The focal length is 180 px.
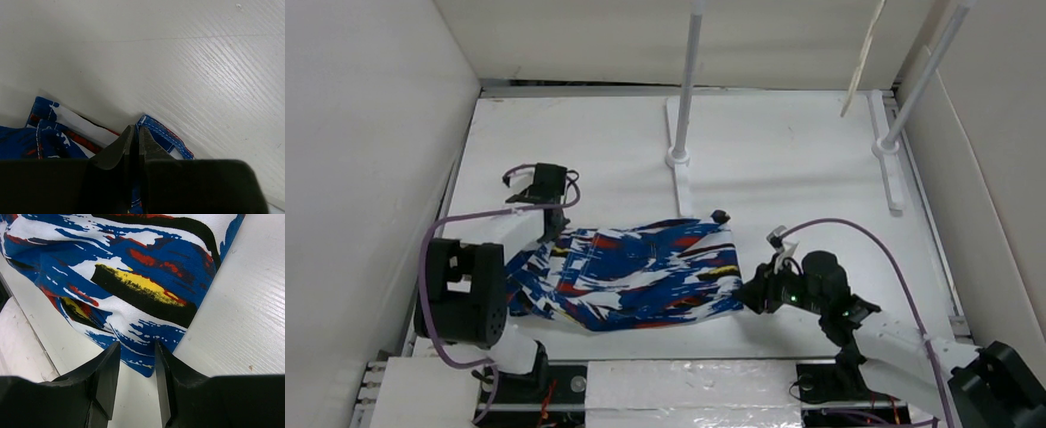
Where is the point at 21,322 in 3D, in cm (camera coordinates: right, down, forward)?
(-21.1, 0.1, 30.3)

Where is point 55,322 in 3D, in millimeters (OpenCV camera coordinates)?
(-129, 0, 257)

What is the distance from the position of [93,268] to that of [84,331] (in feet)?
0.22

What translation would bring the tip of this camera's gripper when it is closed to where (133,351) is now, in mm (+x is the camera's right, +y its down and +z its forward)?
(-4, 6, 8)

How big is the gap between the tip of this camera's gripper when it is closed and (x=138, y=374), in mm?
45

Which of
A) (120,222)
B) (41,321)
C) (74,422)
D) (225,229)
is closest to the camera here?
(74,422)

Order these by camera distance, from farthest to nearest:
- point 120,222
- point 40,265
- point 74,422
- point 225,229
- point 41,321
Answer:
point 41,321
point 40,265
point 120,222
point 225,229
point 74,422

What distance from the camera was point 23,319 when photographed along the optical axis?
11.88 inches

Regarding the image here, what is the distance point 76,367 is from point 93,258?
0.442 ft

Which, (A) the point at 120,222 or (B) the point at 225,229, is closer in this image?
(B) the point at 225,229

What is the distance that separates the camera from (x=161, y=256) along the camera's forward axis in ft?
0.44

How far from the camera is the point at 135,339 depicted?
0.15 metres

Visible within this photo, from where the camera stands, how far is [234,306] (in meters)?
0.15

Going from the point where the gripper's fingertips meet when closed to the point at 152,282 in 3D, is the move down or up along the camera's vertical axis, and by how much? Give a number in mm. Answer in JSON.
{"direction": "up", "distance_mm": 49}

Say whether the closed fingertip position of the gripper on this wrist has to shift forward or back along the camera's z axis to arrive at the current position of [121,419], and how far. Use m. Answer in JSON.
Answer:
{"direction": "forward", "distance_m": 0.031}

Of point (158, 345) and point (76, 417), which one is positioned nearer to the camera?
point (76, 417)

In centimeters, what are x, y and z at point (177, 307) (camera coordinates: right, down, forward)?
(2.7, -1.1, 13.8)

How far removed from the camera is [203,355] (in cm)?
15.2

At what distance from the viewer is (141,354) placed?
6.22 inches

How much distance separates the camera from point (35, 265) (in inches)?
9.31

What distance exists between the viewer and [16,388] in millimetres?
34

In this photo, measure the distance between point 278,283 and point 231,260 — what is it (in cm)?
4.1

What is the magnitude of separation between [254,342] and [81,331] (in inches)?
6.49

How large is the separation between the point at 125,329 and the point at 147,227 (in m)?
0.09

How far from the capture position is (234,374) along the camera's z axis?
0.454ft

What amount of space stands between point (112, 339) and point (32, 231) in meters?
0.16

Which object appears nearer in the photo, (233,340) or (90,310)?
(233,340)
